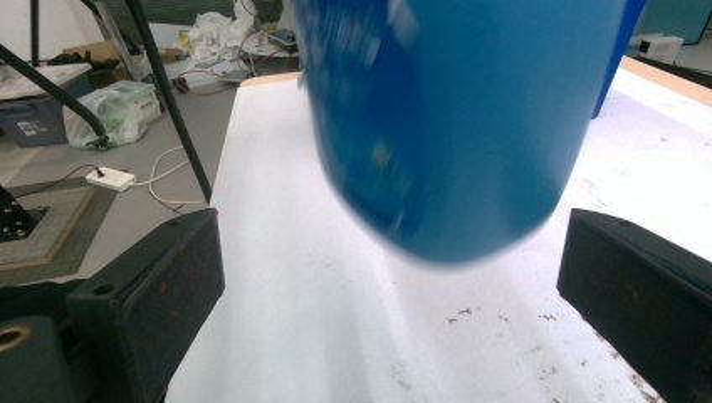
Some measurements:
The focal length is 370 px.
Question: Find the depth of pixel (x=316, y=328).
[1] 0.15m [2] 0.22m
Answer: 2

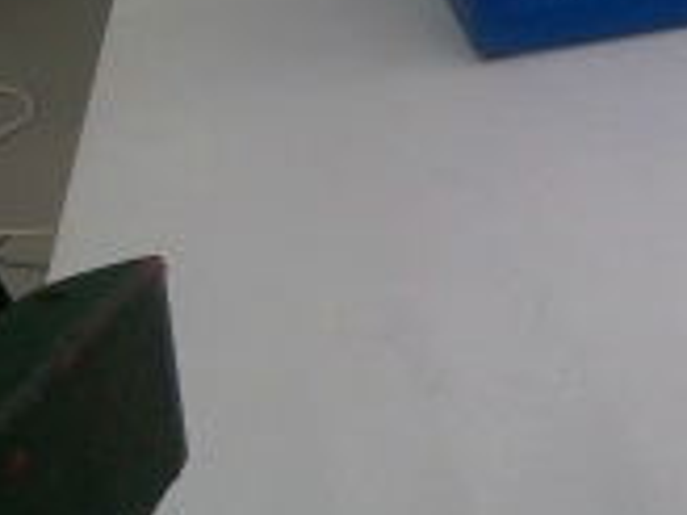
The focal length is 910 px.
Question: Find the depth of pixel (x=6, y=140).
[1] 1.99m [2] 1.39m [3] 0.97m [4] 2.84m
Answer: 1

